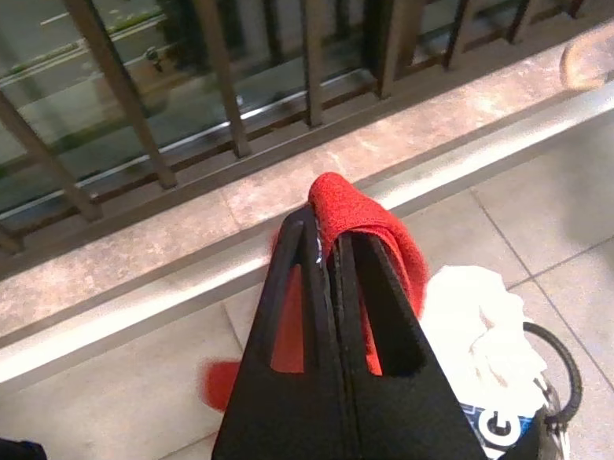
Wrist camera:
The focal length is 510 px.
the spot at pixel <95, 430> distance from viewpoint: 100.7 centimetres
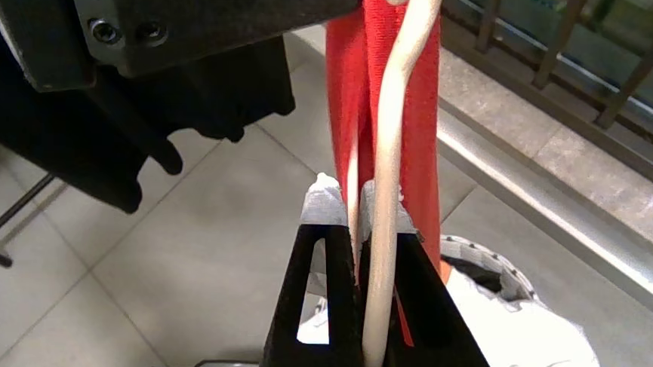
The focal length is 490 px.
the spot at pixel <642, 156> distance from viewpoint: 84.2 centimetres
